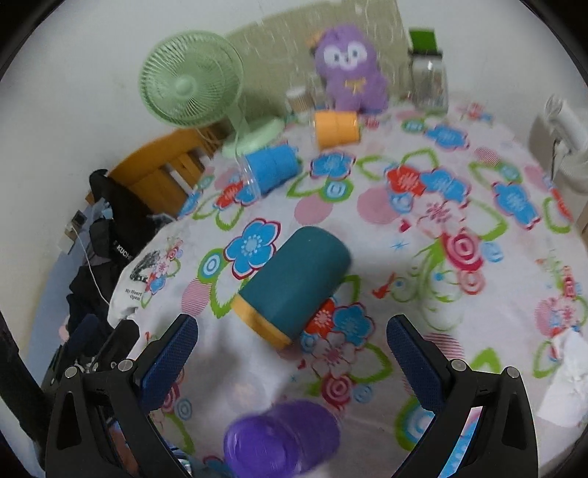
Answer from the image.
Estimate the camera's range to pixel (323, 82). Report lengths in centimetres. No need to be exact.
Approximately 45 cm
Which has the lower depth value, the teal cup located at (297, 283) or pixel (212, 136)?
The teal cup located at (297, 283)
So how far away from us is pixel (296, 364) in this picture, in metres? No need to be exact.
Approximately 0.19 m
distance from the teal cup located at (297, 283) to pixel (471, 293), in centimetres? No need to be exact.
Approximately 17 cm
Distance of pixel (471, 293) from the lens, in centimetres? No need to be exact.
Approximately 16 cm
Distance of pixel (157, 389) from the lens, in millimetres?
Approximately 63 mm
